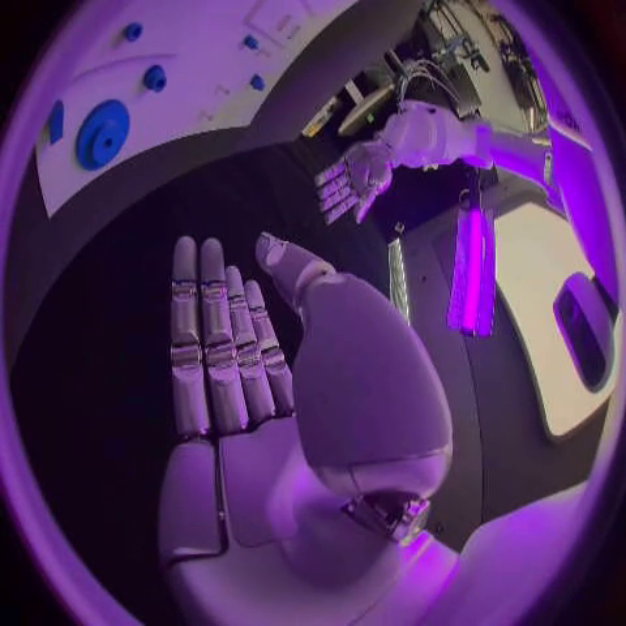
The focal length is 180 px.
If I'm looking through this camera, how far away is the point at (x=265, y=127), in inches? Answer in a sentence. The z-distance from the camera to the point at (x=265, y=127) is 14.5 in.
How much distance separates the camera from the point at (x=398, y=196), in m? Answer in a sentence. Relative to the camera, the point at (x=398, y=196) sits at a depth of 2.038 m.
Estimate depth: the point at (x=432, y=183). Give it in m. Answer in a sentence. The estimated depth of the point at (x=432, y=183) from the camera is 1.817 m.
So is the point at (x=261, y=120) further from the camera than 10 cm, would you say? Yes
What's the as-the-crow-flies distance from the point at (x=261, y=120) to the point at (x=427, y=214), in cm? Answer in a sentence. The estimated distance from the point at (x=427, y=214) to the point at (x=261, y=120) is 257.2 cm.
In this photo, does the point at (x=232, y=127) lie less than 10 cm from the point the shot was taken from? No
